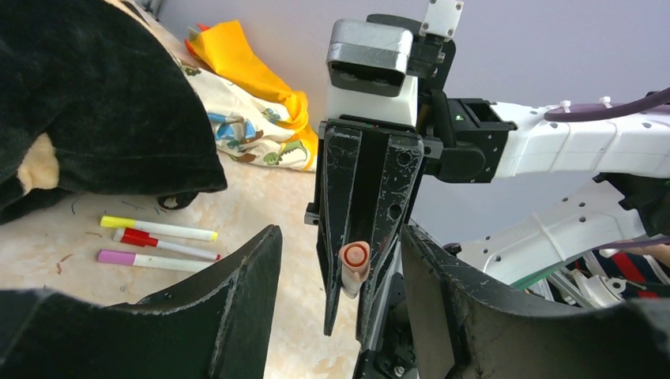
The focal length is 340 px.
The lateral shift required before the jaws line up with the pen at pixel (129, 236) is 21.6 cm left.
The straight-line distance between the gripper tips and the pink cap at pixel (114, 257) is 28.4 cm.
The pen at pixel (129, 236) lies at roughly 34.6 cm from the camera.
